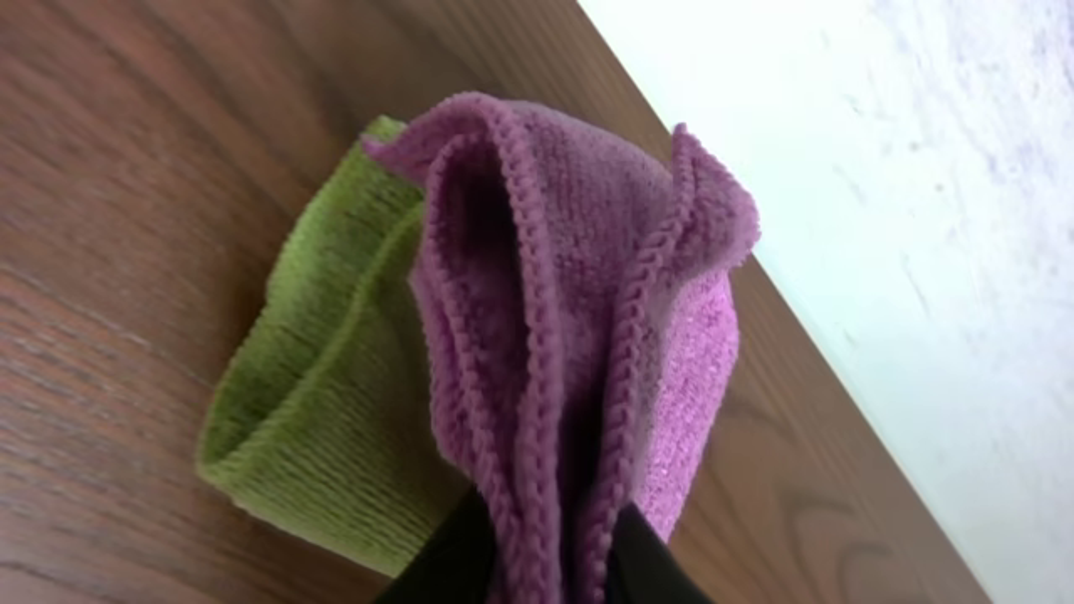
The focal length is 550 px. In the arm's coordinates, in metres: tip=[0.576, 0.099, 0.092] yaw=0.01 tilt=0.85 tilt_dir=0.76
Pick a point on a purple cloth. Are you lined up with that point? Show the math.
Purple cloth: at (571, 319)
Spot straight below the gripper: (415, 454)
Gap right in the image: about -0.006 m (measured in the arm's xy plane; from this camera angle, the point appears right of the landing spot)
Gap up in the image: about 0.030 m
Image right, in the arm's axes = (cos(yaw), sin(yaw)) = (cos(0.01), sin(0.01)) = (1.000, 0.010)
Image up, in the arm's axes = (-sin(yaw), cos(yaw)) = (-0.010, 1.000)
Move = gap right * image right + gap up * image up = -0.006 * (1.000, 0.010) + 0.030 * (-0.010, 1.000) = (-0.006, 0.030) m
Goal = tip + move = (0.576, 0.099) + (-0.006, 0.030) = (0.570, 0.129) m
Distance to move = sqrt((-0.006)^2 + 0.030^2) = 0.031 m
Lined up (within 0.02 m)? 0.031 >= 0.02, so no
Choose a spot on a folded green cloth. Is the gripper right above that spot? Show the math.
Folded green cloth: at (311, 403)
Spot straight below the gripper: (415, 454)
Gap right in the image: about -0.022 m
Gap up in the image: about 0.012 m
Image right, in the arm's axes = (cos(yaw), sin(yaw)) = (cos(0.01), sin(0.01)) = (1.000, 0.010)
Image up, in the arm's axes = (-sin(yaw), cos(yaw)) = (-0.010, 1.000)
Move = gap right * image right + gap up * image up = -0.022 * (1.000, 0.010) + 0.012 * (-0.010, 1.000) = (-0.022, 0.012) m
Goal = tip + move = (0.576, 0.099) + (-0.022, 0.012) = (0.554, 0.111) m
Distance to move = sqrt((-0.022)^2 + 0.012^2) = 0.025 m
Lined up (within 0.02 m)? 0.025 >= 0.02, so no
